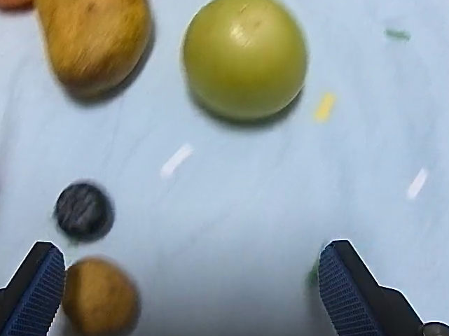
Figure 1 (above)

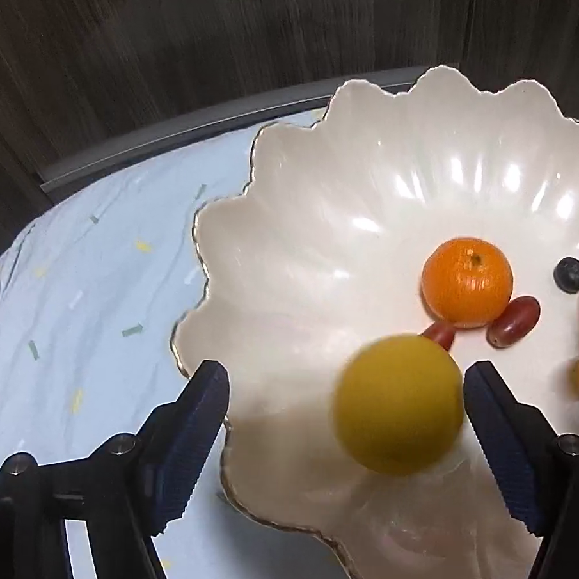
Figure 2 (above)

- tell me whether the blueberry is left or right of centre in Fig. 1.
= left
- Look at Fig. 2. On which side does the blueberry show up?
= right
